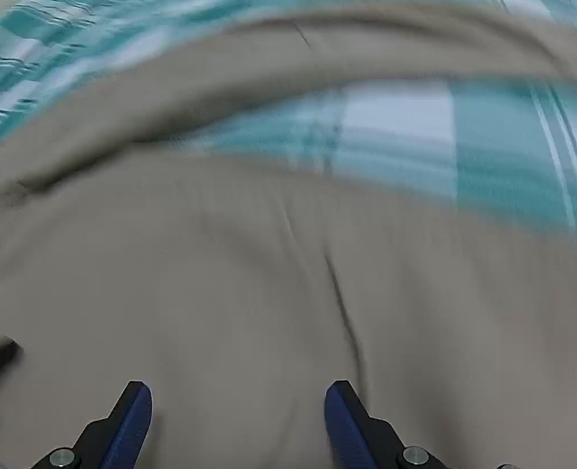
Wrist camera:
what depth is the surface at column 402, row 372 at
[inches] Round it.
5 in.
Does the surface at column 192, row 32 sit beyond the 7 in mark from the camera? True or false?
True.
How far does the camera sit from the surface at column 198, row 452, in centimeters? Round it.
11 cm.
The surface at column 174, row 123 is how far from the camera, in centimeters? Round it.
27 cm.
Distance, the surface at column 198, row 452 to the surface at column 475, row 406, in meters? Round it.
0.11 m.
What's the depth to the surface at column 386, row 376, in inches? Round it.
5 in.
